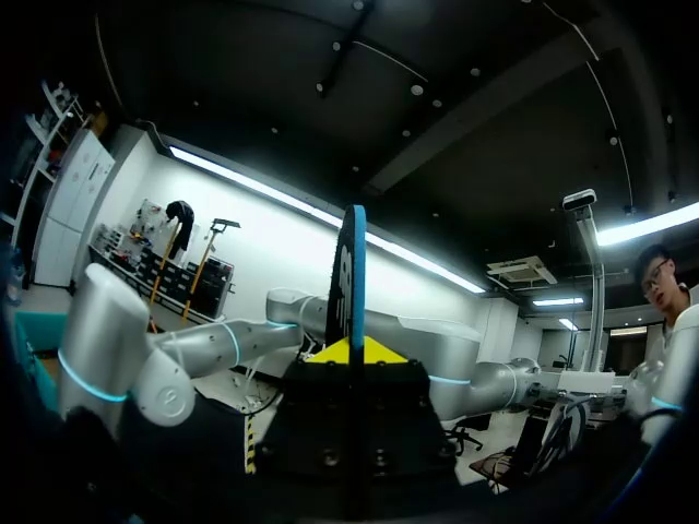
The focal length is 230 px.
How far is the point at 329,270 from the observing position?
3334mm

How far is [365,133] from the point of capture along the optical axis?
8.192ft

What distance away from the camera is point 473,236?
372.2cm

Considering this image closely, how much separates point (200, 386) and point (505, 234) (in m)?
4.854

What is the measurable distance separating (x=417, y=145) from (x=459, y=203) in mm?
1461

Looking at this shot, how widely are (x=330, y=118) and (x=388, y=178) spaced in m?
1.038

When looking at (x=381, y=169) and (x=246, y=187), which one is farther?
(x=246, y=187)

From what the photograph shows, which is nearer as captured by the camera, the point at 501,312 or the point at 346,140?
the point at 346,140

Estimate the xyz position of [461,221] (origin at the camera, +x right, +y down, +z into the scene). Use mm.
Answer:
(1769, -596, 3468)

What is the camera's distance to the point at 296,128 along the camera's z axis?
2682mm

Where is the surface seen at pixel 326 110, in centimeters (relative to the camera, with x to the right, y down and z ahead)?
(-32.6, -172.1, 230.0)

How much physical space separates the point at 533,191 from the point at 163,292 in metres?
4.790

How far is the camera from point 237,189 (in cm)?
303.9

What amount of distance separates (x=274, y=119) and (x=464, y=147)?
2.439m

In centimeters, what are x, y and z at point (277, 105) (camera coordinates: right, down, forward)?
(-95.6, -191.6, 232.9)

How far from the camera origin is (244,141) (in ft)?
9.098

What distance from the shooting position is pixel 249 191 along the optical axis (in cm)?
310.2

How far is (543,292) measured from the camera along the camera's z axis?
3.870 metres

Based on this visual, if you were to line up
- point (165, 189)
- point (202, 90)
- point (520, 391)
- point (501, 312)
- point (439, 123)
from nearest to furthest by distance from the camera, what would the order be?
point (520, 391), point (439, 123), point (202, 90), point (165, 189), point (501, 312)

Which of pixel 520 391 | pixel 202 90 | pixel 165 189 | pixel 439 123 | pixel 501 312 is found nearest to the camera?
pixel 520 391

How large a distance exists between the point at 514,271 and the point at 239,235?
4.689 m

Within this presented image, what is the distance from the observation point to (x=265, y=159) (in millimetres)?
2885

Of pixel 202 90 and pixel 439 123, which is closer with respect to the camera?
pixel 439 123
